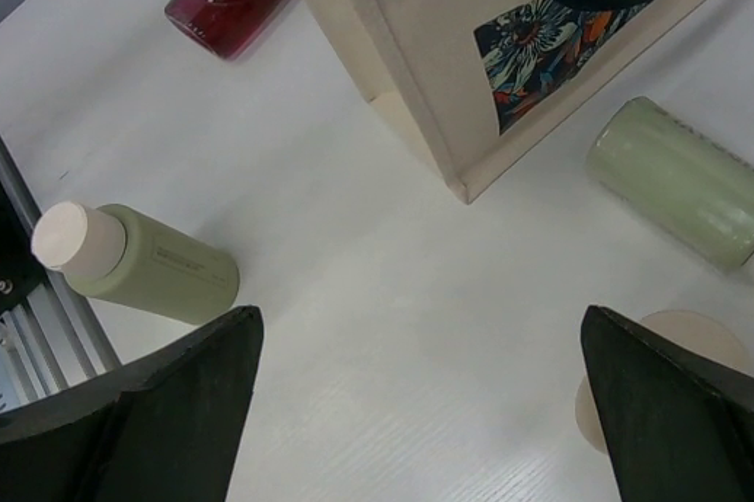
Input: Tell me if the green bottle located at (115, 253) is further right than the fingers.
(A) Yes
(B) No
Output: B
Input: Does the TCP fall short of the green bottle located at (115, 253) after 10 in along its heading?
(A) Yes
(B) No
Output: B
